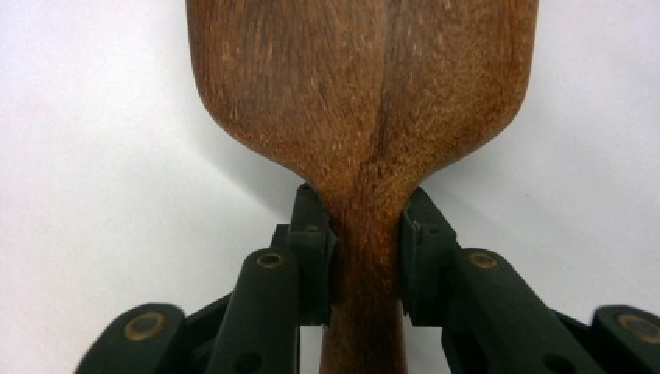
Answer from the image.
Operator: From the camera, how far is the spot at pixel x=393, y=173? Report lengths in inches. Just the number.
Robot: 3
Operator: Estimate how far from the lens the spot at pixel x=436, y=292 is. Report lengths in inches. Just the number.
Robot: 3
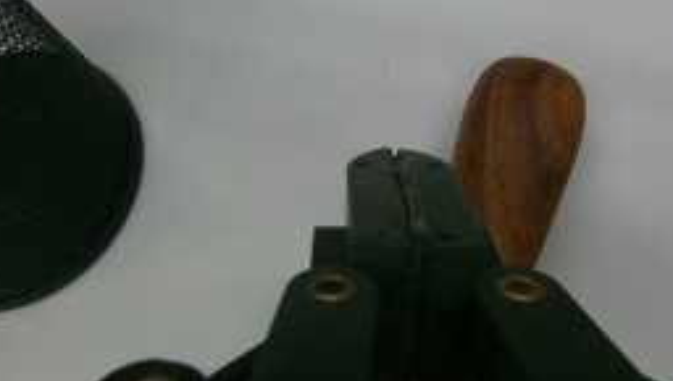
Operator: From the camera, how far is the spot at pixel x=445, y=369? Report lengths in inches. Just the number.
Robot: 3
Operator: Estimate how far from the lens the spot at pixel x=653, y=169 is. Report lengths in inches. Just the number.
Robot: 6
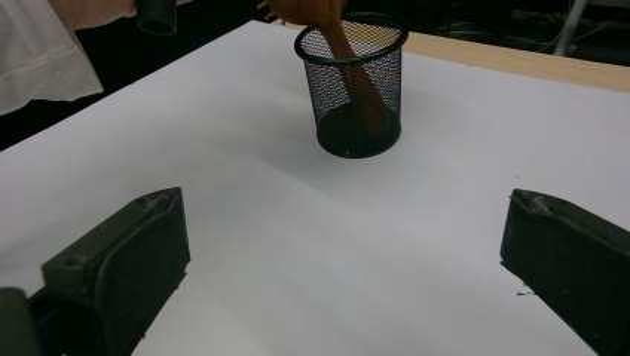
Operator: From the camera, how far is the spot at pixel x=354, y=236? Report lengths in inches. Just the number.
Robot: 9
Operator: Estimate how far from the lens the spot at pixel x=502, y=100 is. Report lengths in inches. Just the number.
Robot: 13
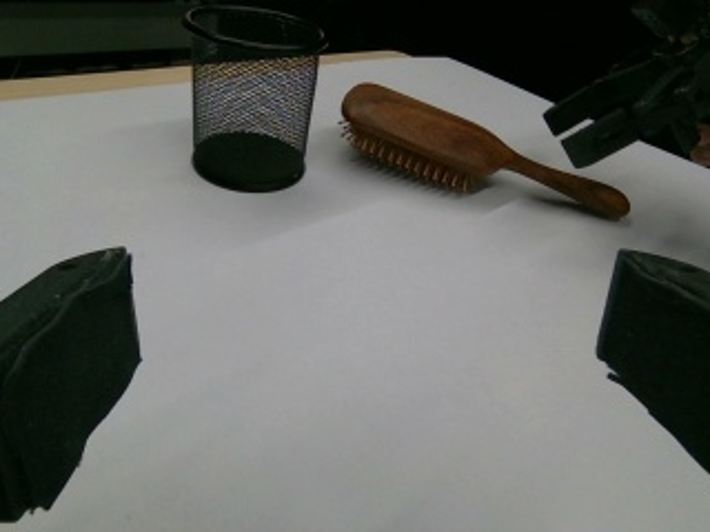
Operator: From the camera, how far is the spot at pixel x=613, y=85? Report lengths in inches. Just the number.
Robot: 14
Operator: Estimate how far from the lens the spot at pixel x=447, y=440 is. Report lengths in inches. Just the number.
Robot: 8
